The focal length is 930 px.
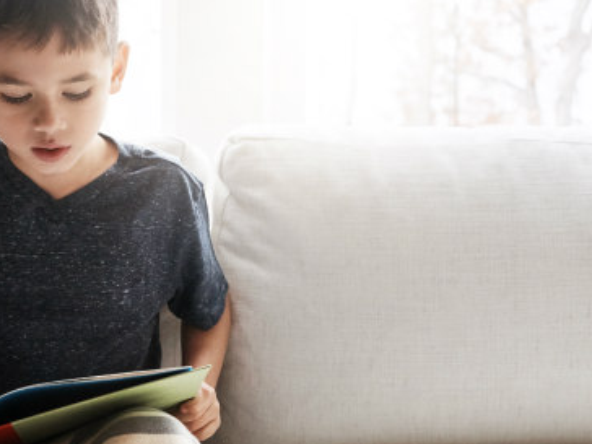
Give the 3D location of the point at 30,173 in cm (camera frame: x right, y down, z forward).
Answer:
(-32, -6, 112)

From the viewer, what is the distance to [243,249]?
1257 mm

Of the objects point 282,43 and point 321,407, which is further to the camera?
point 282,43

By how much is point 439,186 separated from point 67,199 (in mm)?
493

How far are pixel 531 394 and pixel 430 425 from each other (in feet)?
0.44

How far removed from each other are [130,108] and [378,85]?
54 centimetres

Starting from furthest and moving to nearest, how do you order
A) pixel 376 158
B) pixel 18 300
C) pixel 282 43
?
pixel 282 43 → pixel 376 158 → pixel 18 300

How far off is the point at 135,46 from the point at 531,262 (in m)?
1.15

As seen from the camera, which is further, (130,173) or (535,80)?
(535,80)

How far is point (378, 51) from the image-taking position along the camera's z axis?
6.60ft

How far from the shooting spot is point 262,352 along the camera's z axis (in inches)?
47.5

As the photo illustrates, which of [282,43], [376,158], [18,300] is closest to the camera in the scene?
[18,300]

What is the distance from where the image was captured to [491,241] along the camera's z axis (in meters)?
1.23

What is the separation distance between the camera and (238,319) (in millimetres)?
1220

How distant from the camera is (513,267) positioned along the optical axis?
4.01 feet

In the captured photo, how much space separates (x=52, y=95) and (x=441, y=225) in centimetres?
53

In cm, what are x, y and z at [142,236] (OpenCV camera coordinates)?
(-19, 2, 112)

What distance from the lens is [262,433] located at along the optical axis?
3.93 feet

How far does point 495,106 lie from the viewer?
2.01 metres

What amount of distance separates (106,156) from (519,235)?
1.79ft

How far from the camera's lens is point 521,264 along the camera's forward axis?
1223 mm

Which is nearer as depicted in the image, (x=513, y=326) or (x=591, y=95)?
(x=513, y=326)

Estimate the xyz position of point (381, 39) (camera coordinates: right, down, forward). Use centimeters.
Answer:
(18, -39, 201)
